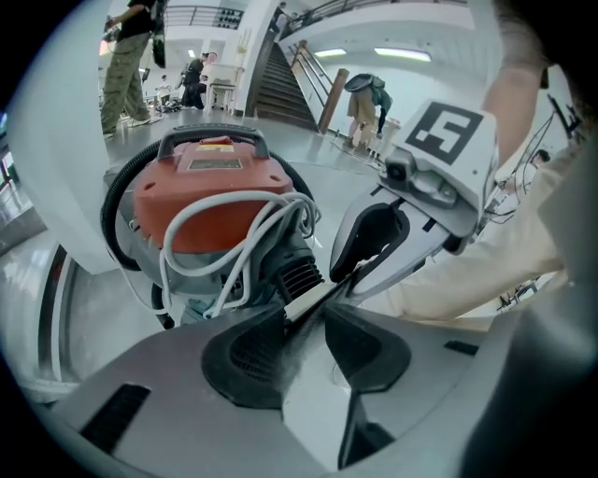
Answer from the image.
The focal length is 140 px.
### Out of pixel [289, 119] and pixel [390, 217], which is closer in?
Going with pixel [390, 217].

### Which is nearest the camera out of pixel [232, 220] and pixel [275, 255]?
That would be pixel [232, 220].

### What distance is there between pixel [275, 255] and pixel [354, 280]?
Around 3.1 in, point to point.

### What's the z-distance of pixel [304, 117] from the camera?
Somewhere near 85.0 in.

